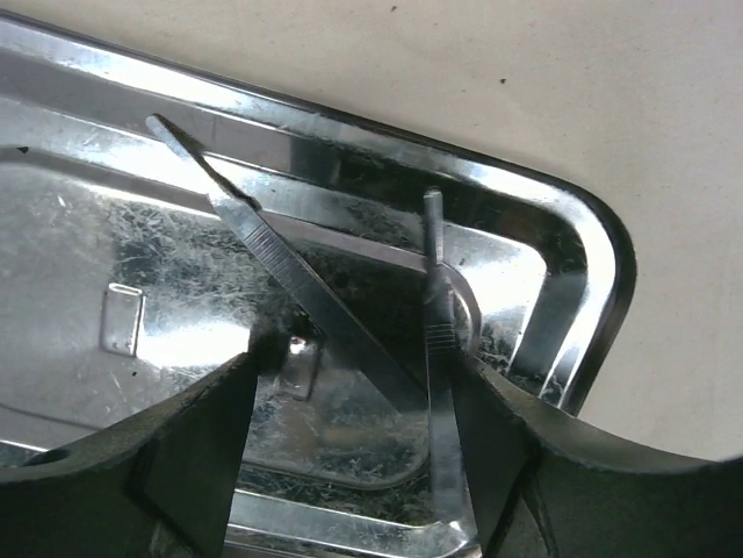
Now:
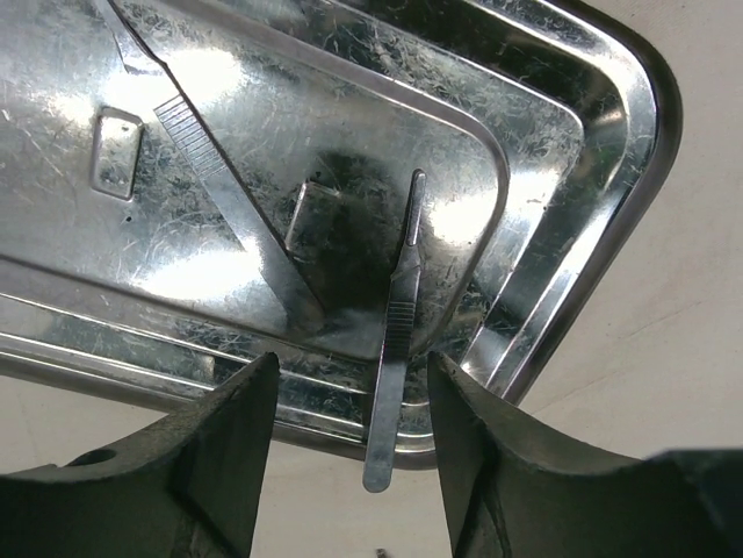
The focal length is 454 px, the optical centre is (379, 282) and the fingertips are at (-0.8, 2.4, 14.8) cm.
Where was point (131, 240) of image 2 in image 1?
[136, 390]
